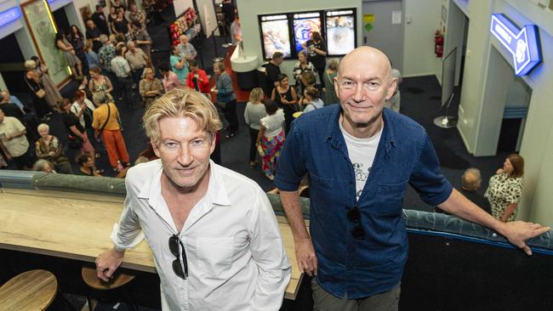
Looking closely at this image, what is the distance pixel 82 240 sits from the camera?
9.07 ft

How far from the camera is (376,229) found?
201 centimetres

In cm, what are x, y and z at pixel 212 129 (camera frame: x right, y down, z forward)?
(-25, -10, 178)

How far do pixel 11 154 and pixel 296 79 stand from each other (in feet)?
16.8

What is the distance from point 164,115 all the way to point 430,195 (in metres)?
1.25

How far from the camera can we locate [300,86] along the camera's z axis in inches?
341

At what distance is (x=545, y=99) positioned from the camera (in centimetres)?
495

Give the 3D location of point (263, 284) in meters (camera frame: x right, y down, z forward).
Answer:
(-0.06, 0.56, 1.99)

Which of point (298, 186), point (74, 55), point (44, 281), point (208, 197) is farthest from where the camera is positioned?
point (74, 55)

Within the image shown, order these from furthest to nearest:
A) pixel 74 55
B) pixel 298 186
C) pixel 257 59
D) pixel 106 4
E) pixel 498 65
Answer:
pixel 106 4 → pixel 74 55 → pixel 257 59 → pixel 498 65 → pixel 298 186

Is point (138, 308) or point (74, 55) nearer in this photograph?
point (138, 308)

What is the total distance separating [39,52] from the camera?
11.6m

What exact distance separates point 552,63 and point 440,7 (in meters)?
6.07

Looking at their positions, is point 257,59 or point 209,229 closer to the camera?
point 209,229

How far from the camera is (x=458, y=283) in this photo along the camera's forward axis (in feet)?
8.42

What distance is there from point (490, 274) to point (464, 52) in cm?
918

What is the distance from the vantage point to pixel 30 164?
7719 millimetres

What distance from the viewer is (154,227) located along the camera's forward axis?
1.96m

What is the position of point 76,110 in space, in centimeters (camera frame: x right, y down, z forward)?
(-339, -77, 771)

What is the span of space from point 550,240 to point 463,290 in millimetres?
589

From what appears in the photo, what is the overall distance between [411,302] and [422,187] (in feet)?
3.20

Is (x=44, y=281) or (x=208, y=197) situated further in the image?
(x=44, y=281)

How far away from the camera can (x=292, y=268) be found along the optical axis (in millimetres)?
2303
